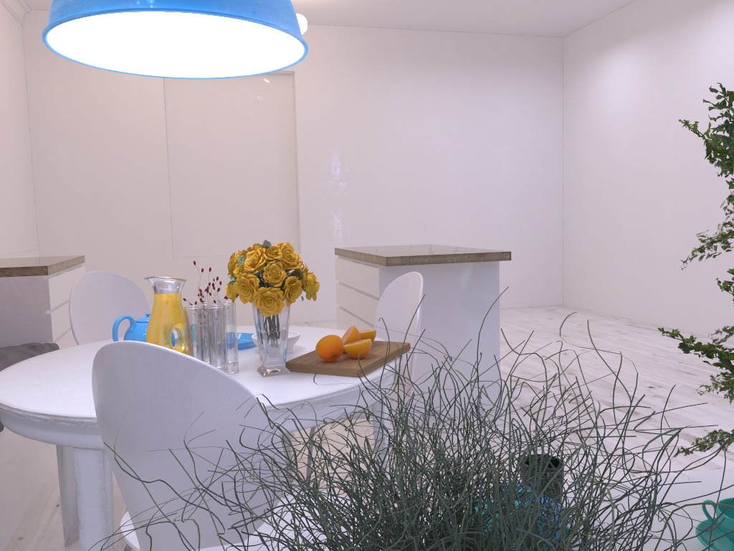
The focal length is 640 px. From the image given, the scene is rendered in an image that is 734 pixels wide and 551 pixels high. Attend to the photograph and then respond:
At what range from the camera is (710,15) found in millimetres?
4957

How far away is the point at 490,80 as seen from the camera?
6738 millimetres

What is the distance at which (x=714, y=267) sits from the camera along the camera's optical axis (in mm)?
5042

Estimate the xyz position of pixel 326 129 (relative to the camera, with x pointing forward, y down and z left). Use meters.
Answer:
(6.33, -1.45, 0.40)

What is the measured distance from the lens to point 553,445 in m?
2.83

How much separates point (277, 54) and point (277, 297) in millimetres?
617

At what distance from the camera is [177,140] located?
240 inches

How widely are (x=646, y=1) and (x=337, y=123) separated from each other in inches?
118

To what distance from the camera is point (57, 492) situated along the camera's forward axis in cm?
247

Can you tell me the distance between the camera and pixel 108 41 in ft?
5.13

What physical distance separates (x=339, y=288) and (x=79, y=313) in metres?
1.85

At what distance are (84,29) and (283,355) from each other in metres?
0.92

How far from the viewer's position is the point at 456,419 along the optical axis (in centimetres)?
322

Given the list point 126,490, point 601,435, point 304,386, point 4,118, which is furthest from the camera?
point 4,118

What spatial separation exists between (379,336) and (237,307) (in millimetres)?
4154

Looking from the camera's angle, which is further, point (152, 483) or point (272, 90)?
point (272, 90)

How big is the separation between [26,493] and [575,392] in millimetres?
2777

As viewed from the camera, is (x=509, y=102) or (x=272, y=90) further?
(x=509, y=102)

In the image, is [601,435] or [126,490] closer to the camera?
[126,490]

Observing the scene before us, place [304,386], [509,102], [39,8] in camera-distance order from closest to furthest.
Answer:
[304,386], [39,8], [509,102]

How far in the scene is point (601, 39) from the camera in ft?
20.6

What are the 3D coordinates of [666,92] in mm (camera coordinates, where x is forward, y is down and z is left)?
(5458, -1572, -2569)

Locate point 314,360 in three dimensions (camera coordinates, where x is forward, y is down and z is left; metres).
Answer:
(1.69, 0.23, 0.14)
